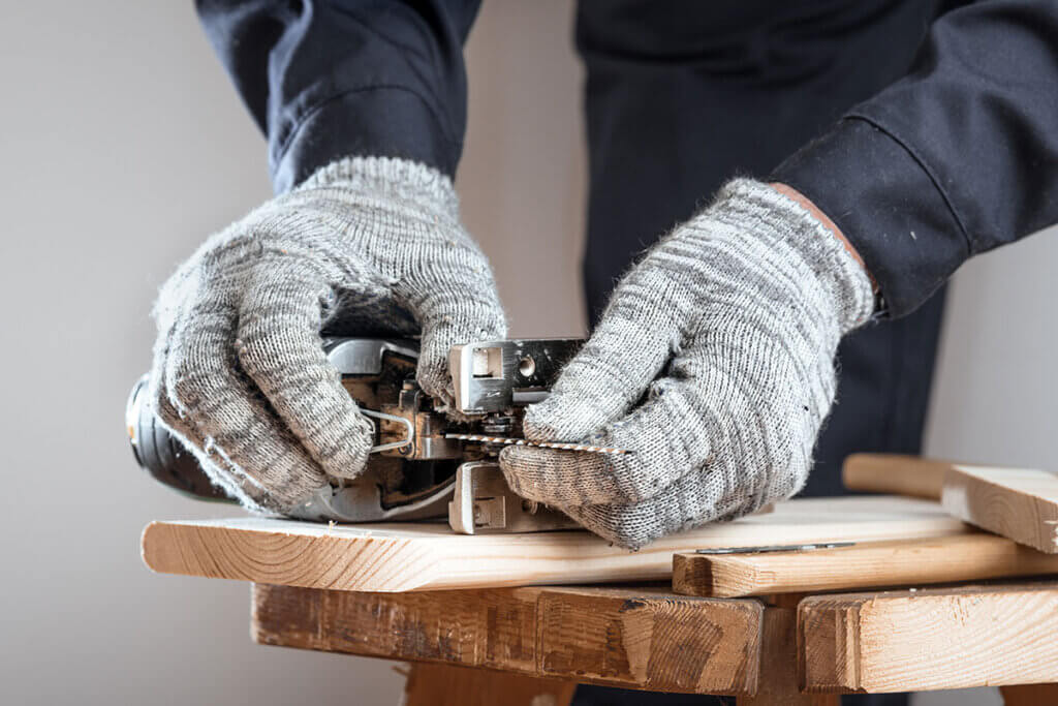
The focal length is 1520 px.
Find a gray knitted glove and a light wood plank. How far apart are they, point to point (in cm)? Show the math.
Gray knitted glove: pixel (701, 373), depth ≈ 62.6 cm
Light wood plank: pixel (497, 554), depth ≈ 62.5 cm
Offset in the image plane ≈ 11.2 cm
Depth offset = 62.6 − 62.5 = 0.1 cm
Total distance = √(offset in the image plane² + depth offset²) = √(11.2² + 0.1²) = 11.2 cm
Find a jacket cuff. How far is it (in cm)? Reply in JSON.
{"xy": [882, 210], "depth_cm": 69.8}
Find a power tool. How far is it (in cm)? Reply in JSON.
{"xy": [408, 435], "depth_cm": 66.2}
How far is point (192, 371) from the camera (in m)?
0.653
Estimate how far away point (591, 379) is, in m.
0.619
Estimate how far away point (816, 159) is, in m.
0.701
